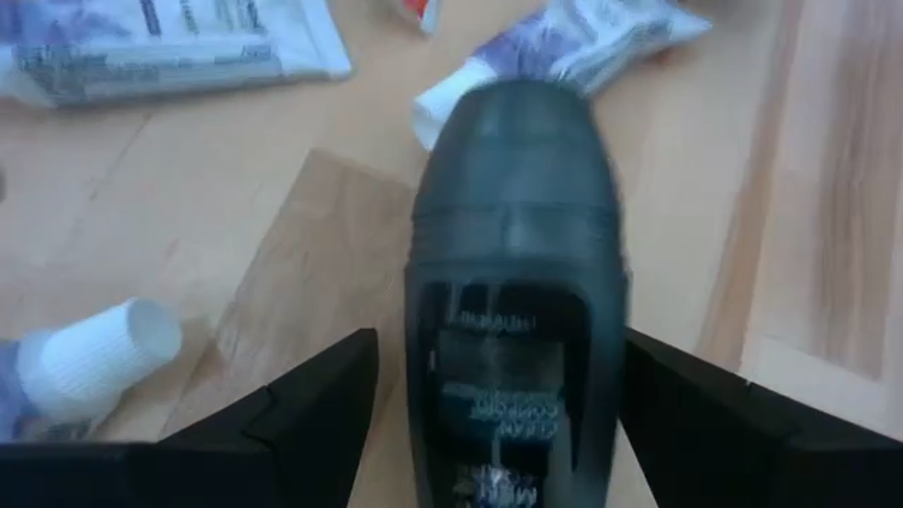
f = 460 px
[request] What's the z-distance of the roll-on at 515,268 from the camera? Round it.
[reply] It's roughly 3 in from the lens.
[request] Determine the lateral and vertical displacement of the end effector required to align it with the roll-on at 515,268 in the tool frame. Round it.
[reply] Slide 0 in to the right and 1 in up.
